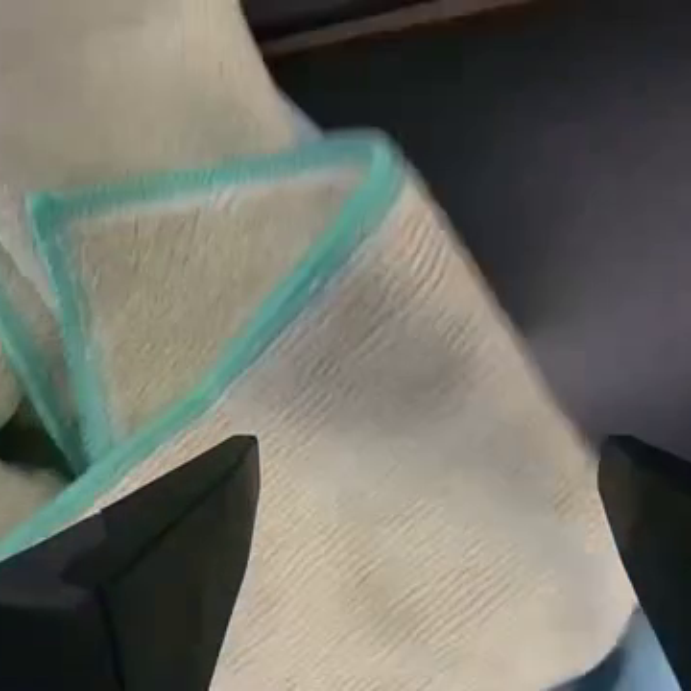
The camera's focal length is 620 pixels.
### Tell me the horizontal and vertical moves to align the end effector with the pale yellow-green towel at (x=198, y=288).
47 millimetres left and 23 millimetres up

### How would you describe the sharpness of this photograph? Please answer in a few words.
Soft and somewhat blurry

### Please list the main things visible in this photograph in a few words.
Beige cloth with teal edging, black gripper jaws, dark surface

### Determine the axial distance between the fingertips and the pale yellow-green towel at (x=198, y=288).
roughly 30 millimetres

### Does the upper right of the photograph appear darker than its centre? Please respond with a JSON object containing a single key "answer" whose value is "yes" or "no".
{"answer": "yes"}

